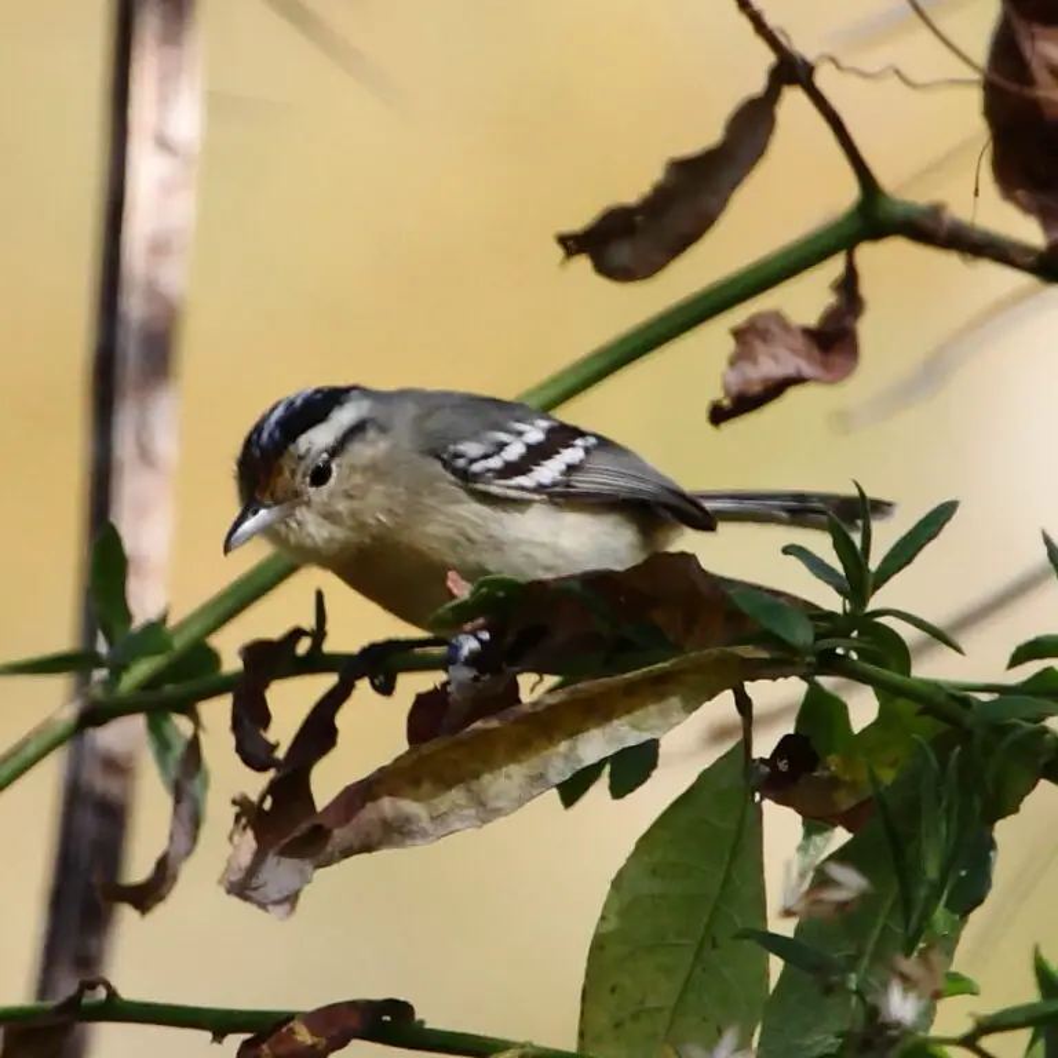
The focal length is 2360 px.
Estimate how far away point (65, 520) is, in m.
0.506
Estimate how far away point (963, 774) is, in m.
0.218
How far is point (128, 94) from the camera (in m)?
0.319
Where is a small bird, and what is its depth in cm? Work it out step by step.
Location: (467, 496)
Opposite edges: (241, 480), (886, 513)
Apparent span = sqrt((886 - 241)^2 + (513 - 480)^2) = 646 px
True span ≈ 10.3 cm
Depth = focal length * true span / apparent span = 2360 * 10.3 / 646 = 37.6 cm
